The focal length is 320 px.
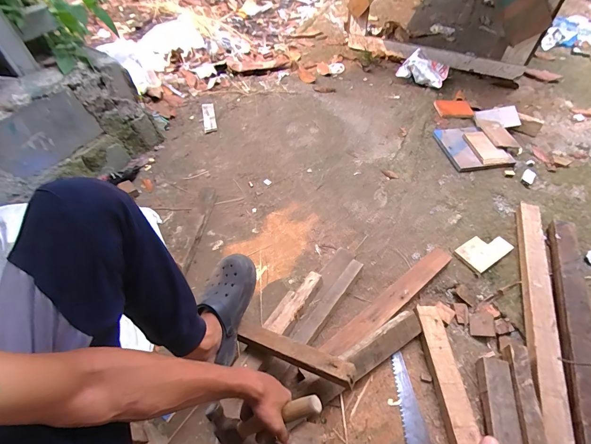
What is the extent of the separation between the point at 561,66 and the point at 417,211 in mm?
1495

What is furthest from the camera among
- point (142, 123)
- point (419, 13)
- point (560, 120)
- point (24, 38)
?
point (419, 13)

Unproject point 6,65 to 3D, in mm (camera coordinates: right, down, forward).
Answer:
(-911, -494, 1000)

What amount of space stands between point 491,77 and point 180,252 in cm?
183.3

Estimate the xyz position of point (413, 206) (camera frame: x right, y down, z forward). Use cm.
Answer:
(43.5, -5.6, 116.5)

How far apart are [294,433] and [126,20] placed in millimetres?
2432

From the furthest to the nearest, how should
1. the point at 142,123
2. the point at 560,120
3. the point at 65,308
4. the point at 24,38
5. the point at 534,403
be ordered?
the point at 560,120
the point at 142,123
the point at 24,38
the point at 534,403
the point at 65,308

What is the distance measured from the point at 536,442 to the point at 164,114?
1759 millimetres

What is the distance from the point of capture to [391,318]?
0.86 m

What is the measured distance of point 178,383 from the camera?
408mm

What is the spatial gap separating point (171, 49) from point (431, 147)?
4.848 ft

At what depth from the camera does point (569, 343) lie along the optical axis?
80.9cm

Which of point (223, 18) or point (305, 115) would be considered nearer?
point (305, 115)

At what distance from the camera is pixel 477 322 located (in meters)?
0.90

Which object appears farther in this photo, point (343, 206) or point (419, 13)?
point (419, 13)

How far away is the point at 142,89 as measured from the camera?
5.142ft

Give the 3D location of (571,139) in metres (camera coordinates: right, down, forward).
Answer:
(1.228, -0.367, 1.411)

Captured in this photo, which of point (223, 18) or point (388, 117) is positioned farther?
point (223, 18)

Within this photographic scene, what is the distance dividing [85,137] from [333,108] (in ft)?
3.56

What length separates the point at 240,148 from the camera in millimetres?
1399

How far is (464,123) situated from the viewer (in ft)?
4.90

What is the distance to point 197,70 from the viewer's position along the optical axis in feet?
5.93

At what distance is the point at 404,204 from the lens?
1166 millimetres
